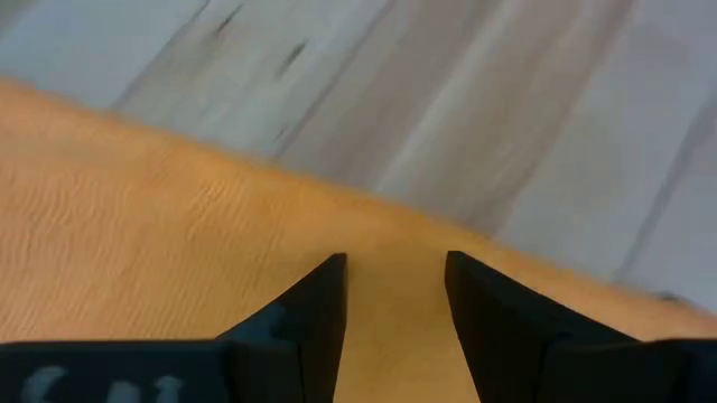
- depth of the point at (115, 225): 11.5cm.
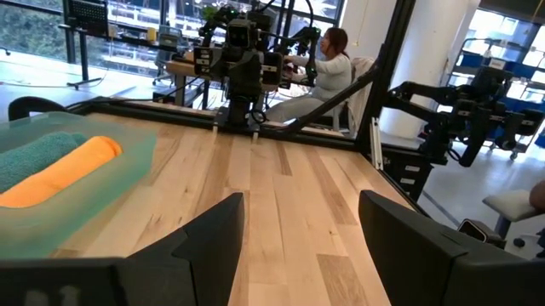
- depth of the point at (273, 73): 57.0cm.
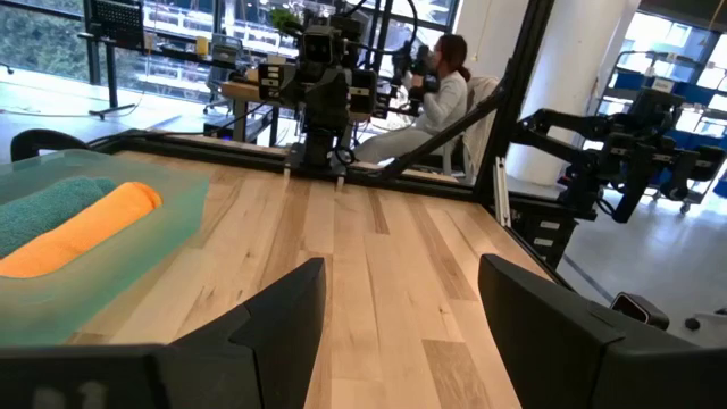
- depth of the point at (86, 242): 33.0cm.
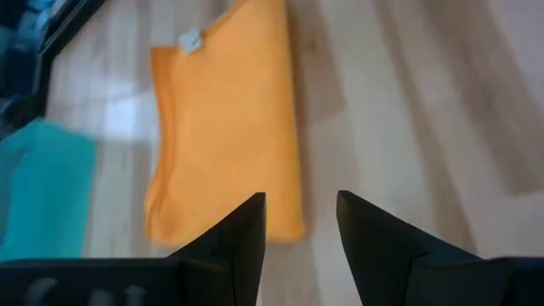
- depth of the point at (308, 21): 23.0cm.
